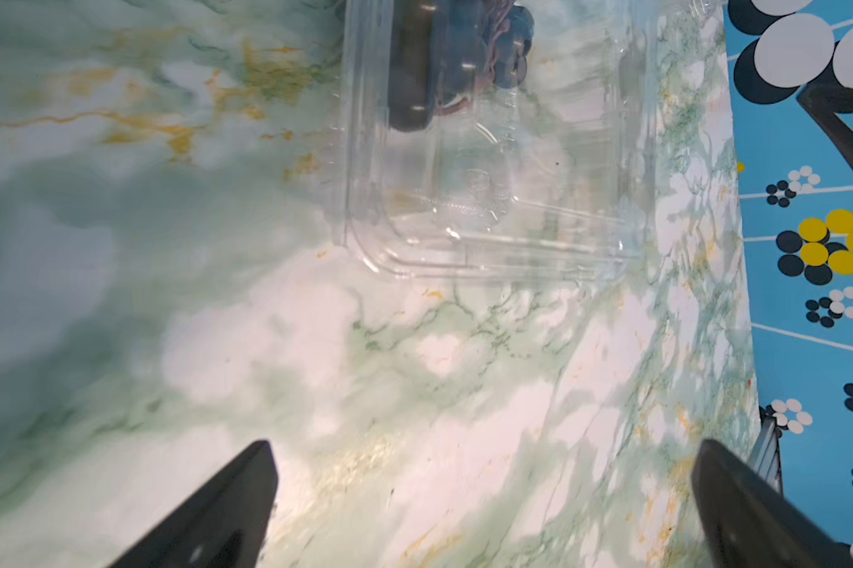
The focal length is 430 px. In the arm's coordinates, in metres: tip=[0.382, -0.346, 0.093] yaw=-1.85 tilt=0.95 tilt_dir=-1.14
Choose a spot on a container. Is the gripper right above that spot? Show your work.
Container: at (462, 198)
Where the gripper would land: (317, 393)
Gap right in the picture ≈ 0.066 m
Gap up in the picture ≈ 0.070 m
Picture right, in the arm's axes = (cos(yaw), sin(yaw)) = (cos(-1.85), sin(-1.85)) = (-0.276, -0.961)
Picture up, in the arm's axes = (-sin(yaw), cos(yaw)) = (0.961, -0.276)
Move = gap right * picture right + gap up * picture up = 0.066 * (-0.276, -0.961) + 0.070 * (0.961, -0.276) = (0.049, -0.083) m
Target = tip + move = (0.382, -0.346) + (0.049, -0.083) = (0.431, -0.429) m
Length of the move = sqrt(0.049^2 + (-0.083)^2) = 0.096 m
Lined up (within 0.02 m)? 0.096 >= 0.02, so no
